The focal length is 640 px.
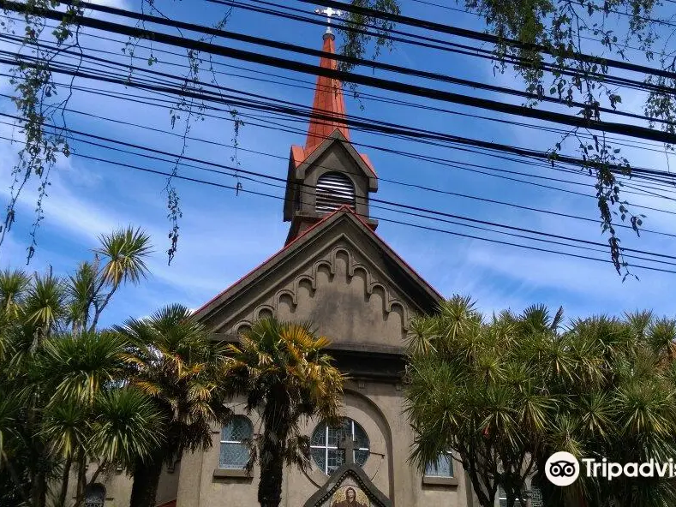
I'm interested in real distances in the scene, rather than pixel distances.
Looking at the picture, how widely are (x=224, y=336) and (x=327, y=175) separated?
9.99m

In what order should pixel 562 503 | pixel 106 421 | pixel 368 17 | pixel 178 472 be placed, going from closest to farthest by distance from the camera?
pixel 368 17, pixel 106 421, pixel 562 503, pixel 178 472

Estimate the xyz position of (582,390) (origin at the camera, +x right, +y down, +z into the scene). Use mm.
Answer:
(5722, 3223, 14979)

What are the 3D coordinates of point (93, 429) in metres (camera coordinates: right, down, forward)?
(-4.95, 3.57, 13.19)

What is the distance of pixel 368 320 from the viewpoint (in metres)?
22.0

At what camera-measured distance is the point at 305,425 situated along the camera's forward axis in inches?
779

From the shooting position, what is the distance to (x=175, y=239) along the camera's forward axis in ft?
30.9

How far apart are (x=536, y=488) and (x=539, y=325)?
7345mm

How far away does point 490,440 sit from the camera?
14840 mm

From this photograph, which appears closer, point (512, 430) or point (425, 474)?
point (512, 430)

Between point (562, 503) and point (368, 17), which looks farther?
point (562, 503)

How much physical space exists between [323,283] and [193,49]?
1384 cm

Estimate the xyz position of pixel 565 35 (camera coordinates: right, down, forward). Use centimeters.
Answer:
(277, -266, 782)

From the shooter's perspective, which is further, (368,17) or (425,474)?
(425,474)

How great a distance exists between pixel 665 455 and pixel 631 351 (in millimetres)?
2501

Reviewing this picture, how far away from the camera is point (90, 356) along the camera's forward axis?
45.5ft

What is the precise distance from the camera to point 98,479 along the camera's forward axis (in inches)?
905

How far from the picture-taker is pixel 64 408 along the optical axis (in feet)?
43.9

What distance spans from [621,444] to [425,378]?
4795 mm

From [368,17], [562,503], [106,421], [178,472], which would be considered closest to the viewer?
[368,17]

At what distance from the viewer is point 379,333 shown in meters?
21.9

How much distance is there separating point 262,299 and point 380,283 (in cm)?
419

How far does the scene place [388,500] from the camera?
650 inches
